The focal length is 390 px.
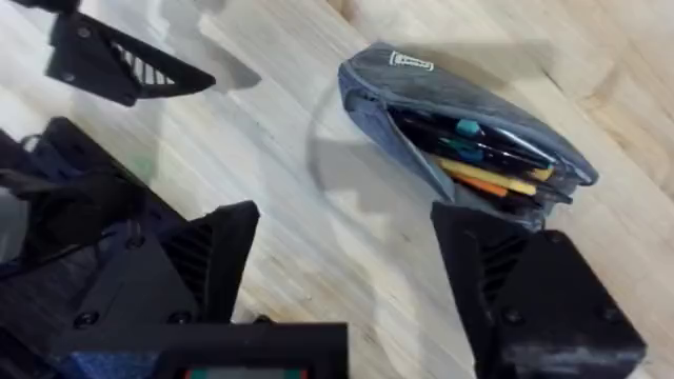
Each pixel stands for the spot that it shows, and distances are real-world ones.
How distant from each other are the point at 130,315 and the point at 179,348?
0.024 metres

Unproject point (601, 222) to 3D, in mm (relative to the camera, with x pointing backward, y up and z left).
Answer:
(-390, -40, -263)

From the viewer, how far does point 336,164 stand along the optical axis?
41.1 cm

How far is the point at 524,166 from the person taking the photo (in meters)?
0.350

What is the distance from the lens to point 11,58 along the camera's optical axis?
1.407ft

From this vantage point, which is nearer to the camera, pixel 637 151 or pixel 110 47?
pixel 110 47

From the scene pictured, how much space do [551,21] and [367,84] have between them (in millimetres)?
188

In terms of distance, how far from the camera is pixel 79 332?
10.4 cm

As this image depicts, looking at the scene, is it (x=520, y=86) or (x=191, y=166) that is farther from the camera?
(x=191, y=166)

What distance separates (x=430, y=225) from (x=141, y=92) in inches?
11.74

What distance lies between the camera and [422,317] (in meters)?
0.449

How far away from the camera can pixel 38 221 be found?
0.315m

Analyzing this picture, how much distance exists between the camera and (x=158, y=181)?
1.464ft

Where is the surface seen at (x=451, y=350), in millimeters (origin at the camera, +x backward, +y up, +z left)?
(-456, -198, -130)

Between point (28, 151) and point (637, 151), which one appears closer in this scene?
point (637, 151)

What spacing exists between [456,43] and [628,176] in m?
0.212

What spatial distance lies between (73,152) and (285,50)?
10.75 inches

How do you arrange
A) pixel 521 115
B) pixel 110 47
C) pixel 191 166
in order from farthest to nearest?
pixel 191 166, pixel 521 115, pixel 110 47

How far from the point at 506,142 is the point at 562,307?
0.846 ft

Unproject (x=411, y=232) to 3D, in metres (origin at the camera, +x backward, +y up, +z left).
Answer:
(-0.421, -0.053, -0.076)

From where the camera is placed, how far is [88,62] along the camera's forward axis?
0.812ft

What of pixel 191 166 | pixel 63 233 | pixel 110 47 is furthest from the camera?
pixel 191 166

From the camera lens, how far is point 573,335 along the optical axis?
101 millimetres
